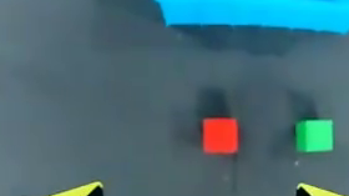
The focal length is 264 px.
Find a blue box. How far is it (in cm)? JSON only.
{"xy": [263, 9], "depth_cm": 24.3}
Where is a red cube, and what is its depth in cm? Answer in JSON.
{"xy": [222, 136], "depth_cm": 23.9}
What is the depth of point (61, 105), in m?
0.267
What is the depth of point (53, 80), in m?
0.272
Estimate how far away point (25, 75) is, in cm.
27.1
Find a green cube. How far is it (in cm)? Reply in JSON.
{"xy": [313, 136], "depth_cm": 24.0}
